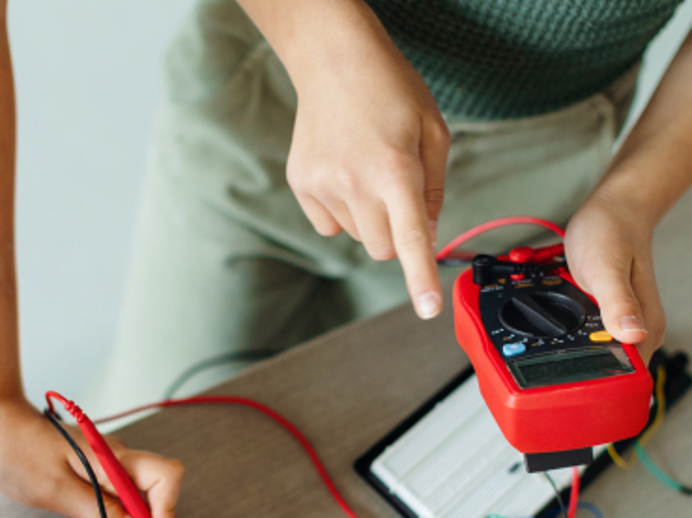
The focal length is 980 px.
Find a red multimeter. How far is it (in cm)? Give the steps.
Pixel: (547, 358)
Endpoints: (479, 255), (601, 444)
Span in the image = √((601 - 479)² + (444 - 255)²) = 225 px
True span ≈ 11.2 cm
Depth = focal length × true span / span in the image = 980 × 11.2 / 225 = 48.8 cm
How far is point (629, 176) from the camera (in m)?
0.579
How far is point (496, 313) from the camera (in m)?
0.512
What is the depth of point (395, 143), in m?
0.474
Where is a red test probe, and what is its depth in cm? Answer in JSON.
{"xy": [122, 485], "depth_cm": 52.0}
